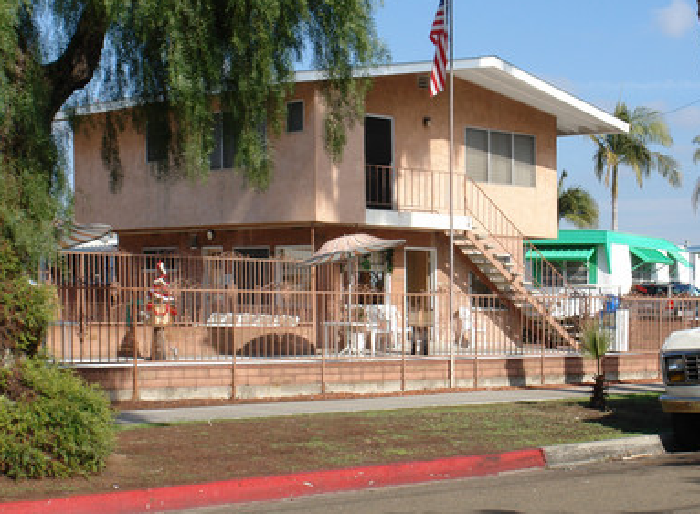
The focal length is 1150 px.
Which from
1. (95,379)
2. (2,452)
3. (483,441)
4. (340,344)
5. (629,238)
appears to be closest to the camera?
(2,452)

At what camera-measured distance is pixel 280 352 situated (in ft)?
61.6

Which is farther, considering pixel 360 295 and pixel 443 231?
pixel 443 231

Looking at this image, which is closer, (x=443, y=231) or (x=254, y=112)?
(x=254, y=112)

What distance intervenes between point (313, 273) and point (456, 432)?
643cm

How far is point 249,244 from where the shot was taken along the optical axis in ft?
83.1

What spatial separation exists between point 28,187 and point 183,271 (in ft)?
26.5

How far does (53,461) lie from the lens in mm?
10182

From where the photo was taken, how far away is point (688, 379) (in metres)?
12.6

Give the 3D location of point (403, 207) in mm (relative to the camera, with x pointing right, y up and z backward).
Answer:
(1154, 1076, -25013)

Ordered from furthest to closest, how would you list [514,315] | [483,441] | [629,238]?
[629,238]
[514,315]
[483,441]

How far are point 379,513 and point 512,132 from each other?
62.7 feet

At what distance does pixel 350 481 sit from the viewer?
36.3 feet

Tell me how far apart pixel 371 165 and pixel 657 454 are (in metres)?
12.6

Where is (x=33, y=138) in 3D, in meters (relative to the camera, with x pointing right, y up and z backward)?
(-2.74, 1.03, -10.00)

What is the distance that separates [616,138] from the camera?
5594 centimetres

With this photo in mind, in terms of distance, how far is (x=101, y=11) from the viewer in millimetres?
10001

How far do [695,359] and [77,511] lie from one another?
22.3 ft

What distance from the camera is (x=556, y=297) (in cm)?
2482

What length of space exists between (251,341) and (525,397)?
4504mm

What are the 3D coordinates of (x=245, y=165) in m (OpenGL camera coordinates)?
(-1.02, 0.90, -11.28)

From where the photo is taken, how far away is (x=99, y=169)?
27942 mm

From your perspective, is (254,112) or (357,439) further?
(357,439)
